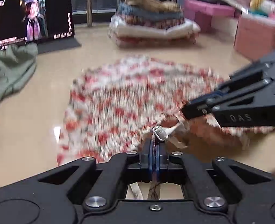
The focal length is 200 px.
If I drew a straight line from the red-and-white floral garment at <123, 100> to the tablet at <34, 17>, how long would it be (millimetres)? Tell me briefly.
~509 mm
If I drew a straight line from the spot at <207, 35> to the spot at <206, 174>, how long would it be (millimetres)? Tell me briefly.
~811 mm
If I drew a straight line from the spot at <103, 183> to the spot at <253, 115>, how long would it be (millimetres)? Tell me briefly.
~114 mm
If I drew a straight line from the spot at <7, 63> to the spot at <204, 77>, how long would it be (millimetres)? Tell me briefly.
~463 mm
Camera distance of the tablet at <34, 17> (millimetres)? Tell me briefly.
Somewhere near 578 mm.
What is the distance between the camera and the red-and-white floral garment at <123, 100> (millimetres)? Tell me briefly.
Roughly 338 mm.
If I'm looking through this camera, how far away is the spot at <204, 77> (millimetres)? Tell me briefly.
The spot at <204, 77> sits about 411 mm away.
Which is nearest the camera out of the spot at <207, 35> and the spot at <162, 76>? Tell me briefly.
The spot at <162, 76> is in front.
